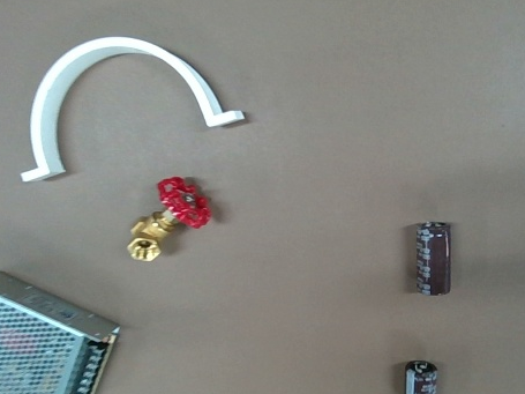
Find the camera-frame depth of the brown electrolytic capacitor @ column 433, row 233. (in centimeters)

I'd estimate 38.5 cm.

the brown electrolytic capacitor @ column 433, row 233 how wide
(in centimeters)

Best guess: 2.8 cm.

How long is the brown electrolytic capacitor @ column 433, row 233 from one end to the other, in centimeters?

Roughly 6.4 cm.

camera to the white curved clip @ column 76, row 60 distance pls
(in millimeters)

Looks like 372 mm.

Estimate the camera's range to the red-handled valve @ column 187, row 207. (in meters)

It's about 0.372 m away.

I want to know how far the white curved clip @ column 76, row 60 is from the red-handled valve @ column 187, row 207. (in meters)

0.155 m or so.

